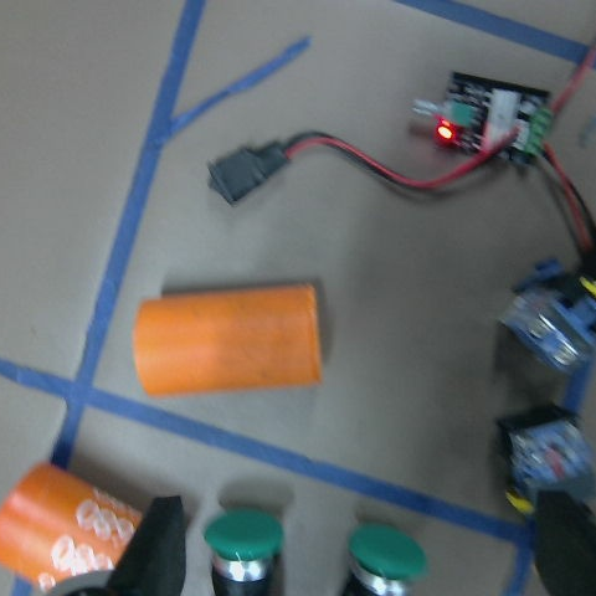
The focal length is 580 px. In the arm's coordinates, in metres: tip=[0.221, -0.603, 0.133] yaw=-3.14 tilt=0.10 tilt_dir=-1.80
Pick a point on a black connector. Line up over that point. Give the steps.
Black connector: pixel (241, 170)
Where the gripper would land: (330, 408)
Offset right in the picture ~ -0.042 m
Offset up in the picture ~ 0.118 m
Picture right, in the arm's axes = (cos(yaw), sin(yaw)) = (cos(-3.14), sin(-3.14)) = (-1.000, -0.002)
Picture up, in the arm's axes = (-sin(yaw), cos(yaw)) = (0.002, -1.000)
Move = offset right * picture right + offset up * picture up = -0.042 * (-1.000, -0.002) + 0.118 * (0.002, -1.000) = (0.042, -0.118) m
Target = tip + move = (0.221, -0.603) + (0.042, -0.118) = (0.263, -0.721) m
Distance to move = sqrt(0.042**2 + (-0.118)**2) = 0.125 m
Lined up before the move (within 0.02 m)? 0.125 >= 0.02, so no
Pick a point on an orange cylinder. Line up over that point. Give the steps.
Orange cylinder: pixel (239, 338)
Where the gripper would land: (330, 408)
Offset right in the picture ~ -0.042 m
Offset up in the picture ~ 0.040 m
Picture right, in the arm's axes = (cos(yaw), sin(yaw)) = (cos(-3.14), sin(-3.14)) = (-1.000, -0.002)
Picture up, in the arm's axes = (-sin(yaw), cos(yaw)) = (0.002, -1.000)
Move = offset right * picture right + offset up * picture up = -0.042 * (-1.000, -0.002) + 0.040 * (0.002, -1.000) = (0.042, -0.040) m
Target = tip + move = (0.221, -0.603) + (0.042, -0.040) = (0.263, -0.643) m
Distance to move = sqrt(0.042**2 + (-0.040)**2) = 0.058 m
Lined up before the move (within 0.02 m)? 0.058 >= 0.02, so no
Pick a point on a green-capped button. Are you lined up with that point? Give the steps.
Green-capped button: pixel (247, 534)
Where the gripper would land: (330, 408)
Offset right in the picture ~ -0.041 m
Offset up in the picture ~ -0.055 m
Picture right, in the arm's axes = (cos(yaw), sin(yaw)) = (cos(-3.14), sin(-3.14)) = (-1.000, -0.002)
Picture up, in the arm's axes = (-sin(yaw), cos(yaw)) = (0.002, -1.000)
Move = offset right * picture right + offset up * picture up = -0.041 * (-1.000, -0.002) + (-0.055) * (0.002, -1.000) = (0.041, 0.055) m
Target = tip + move = (0.221, -0.603) + (0.041, 0.055) = (0.262, -0.548) m
Distance to move = sqrt(0.041**2 + 0.055**2) = 0.069 m
Lined up (within 0.02 m)? 0.069 >= 0.02, so no
